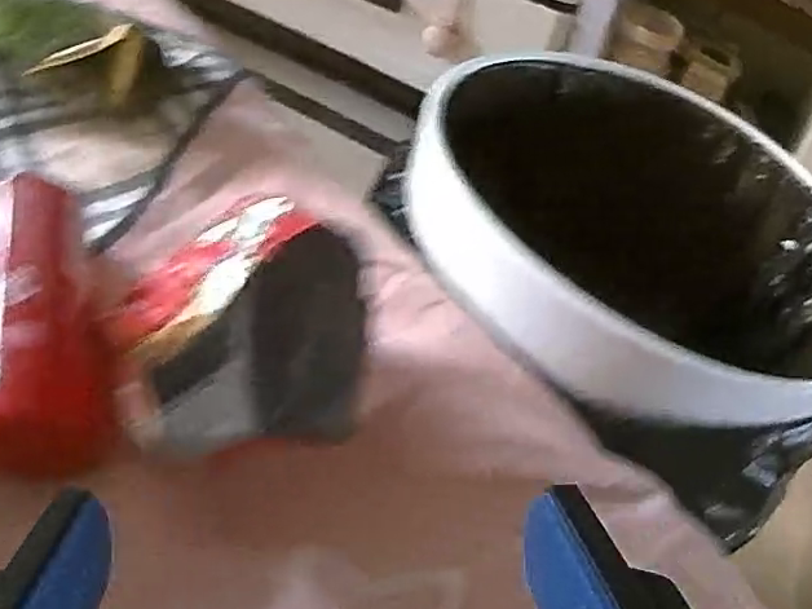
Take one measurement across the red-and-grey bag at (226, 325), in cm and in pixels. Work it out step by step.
Physical size: about 5.9 cm
Edges: (114, 337), (368, 311)
Size in the image = sqrt((368 - 114)^2 + (337 - 311)^2) = 255 px
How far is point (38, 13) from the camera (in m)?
0.295
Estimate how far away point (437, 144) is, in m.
0.261
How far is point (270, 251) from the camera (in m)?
0.163
